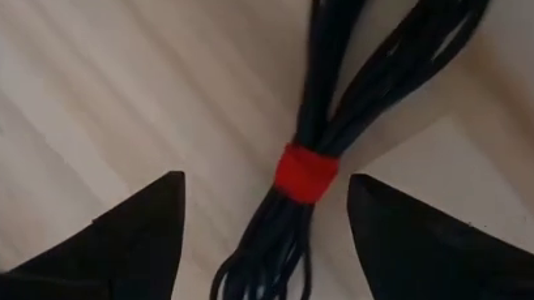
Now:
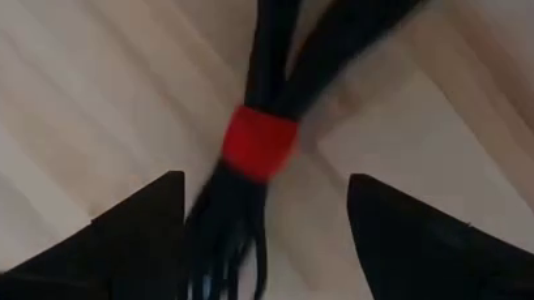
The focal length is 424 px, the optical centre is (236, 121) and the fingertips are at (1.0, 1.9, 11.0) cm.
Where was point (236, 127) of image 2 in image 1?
[286, 160]
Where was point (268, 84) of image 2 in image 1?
[313, 124]
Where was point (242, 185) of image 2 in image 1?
[290, 208]
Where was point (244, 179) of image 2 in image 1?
[292, 203]
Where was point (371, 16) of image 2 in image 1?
[403, 71]
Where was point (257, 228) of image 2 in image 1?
[303, 245]
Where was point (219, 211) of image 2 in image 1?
[275, 229]
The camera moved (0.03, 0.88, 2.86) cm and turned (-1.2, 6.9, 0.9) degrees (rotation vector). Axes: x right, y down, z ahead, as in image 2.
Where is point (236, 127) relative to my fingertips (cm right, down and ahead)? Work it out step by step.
Match in image 1: (286, 160)
Lens distortion: small
Without the rotation = (286, 160) rotated by (1.2, -6.9, -0.9) degrees = (235, 150)
Disparity in y = 150 - 127 = 23 px
Pixels from centre = 150 - 121 = 29 px
Depth = (focal length × move down - pixels from centre × move ahead) / disparity = (424 × 0.88 - 29 × 2.86) / 23 = (373.12 - 82.94) / 23 = 290.18 / 23 = 12.6 cm
Right of the camera = (x - centre x) × depth / focal length = (236 - 236) × 12.6 / 424 = 0.0 cm
Down from the camera = (y - centre y) × depth / focal length = (127 - 121) × 12.6 / 424 = 0.2 cm
Offset = (right, down, depth) - fingertips = (0.0, 0.2, 12.6) - (1.0, 1.9, 11.0) = (-1.0, -1.7, 1.6) cm
Is that point where the fingertips would close? no
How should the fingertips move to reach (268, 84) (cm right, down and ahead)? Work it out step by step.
Match in image 1: (313, 124)
Lens distortion: small
Without the rotation = (313, 124) rotated by (1.2, -6.9, -0.9) degrees = (261, 114)
Disparity in y = 114 - 84 = 30 px
Pixels from centre = 114 - 121 = -7 px
Depth = (focal length × move down - pixels from centre × move ahead) / disparity = (424 × 0.88 - (-7) × 2.86) / 30 = (373.12 - (-20.02)) / 30 = 393.14 / 30 = 13.1 cm
Right of the camera = (x - centre x) × depth / focal length = (268 - 236) × 13.1 / 424 = 1.0 cm
Down from the camera = (y - centre y) × depth / focal length = (84 - 121) × 13.1 / 424 = -1.1 cm
Offset = (right, down, depth) - fingertips = (1.0, -1.1, 13.1) - (1.0, 1.9, 11.0) = (0.0, -3.0, 2.1) cm
Is that point where the fingertips would close? no
